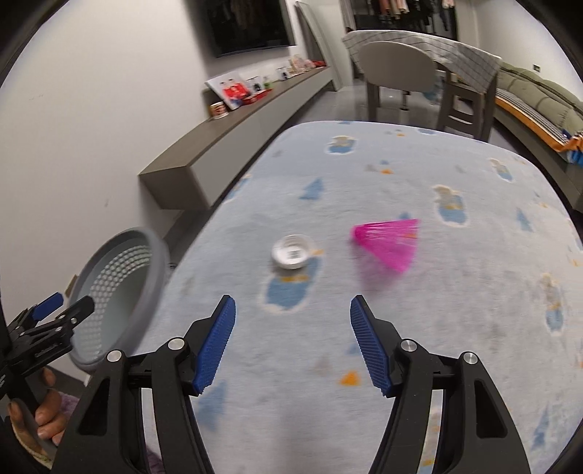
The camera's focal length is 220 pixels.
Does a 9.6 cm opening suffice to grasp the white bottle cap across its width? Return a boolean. True
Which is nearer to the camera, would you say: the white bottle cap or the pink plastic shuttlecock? The pink plastic shuttlecock
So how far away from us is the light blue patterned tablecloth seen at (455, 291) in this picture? 18.2 cm
